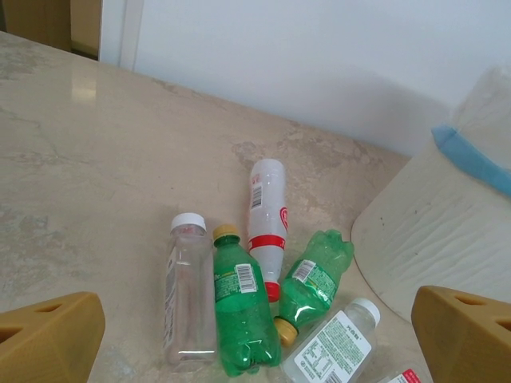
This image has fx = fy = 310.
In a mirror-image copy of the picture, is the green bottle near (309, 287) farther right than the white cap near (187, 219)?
no
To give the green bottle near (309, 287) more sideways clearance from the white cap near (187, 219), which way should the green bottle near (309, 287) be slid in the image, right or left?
right
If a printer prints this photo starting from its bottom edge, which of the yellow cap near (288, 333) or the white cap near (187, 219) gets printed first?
the yellow cap
